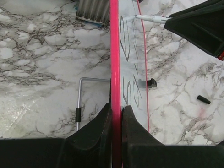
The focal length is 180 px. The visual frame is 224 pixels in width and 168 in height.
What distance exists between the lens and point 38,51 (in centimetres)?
35.1

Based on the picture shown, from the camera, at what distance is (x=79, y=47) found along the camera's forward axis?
0.378 meters

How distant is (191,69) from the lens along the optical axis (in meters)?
0.477

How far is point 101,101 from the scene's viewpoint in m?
0.373

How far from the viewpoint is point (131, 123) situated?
0.345ft

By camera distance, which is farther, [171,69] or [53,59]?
[171,69]

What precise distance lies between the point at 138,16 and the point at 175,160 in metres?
0.255

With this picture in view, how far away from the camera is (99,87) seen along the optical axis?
0.378m

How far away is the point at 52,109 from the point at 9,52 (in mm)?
129

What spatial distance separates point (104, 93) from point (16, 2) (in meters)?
0.242

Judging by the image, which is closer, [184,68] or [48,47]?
[48,47]

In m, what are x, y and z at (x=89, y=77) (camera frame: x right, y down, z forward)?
(-0.046, -0.012, 0.372)

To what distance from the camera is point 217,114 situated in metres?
0.482

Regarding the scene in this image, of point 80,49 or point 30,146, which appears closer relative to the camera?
point 30,146

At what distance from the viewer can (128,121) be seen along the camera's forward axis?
0.110m

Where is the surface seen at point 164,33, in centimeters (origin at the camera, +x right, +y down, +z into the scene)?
(14.1, -13.5, 46.8)

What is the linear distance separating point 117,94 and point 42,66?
26.3cm

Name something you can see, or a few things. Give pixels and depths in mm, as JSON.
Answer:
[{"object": "thin metal rod", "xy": [79, 99], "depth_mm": 357}]
